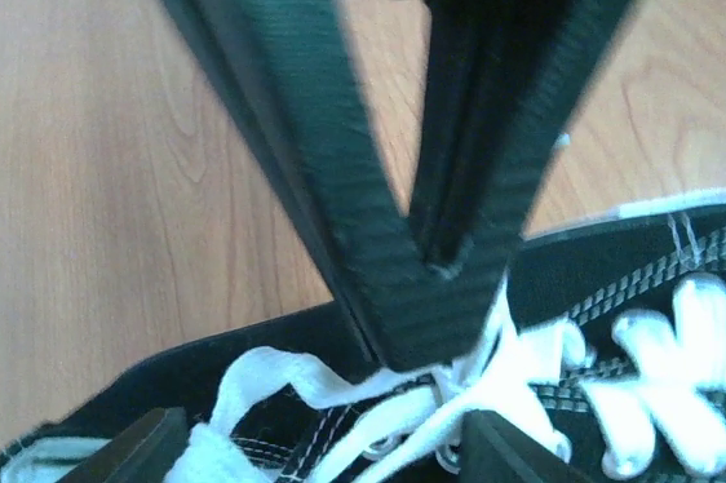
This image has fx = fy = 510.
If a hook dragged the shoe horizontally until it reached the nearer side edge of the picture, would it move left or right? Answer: Right
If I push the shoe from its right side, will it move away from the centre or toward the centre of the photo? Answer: Toward the centre
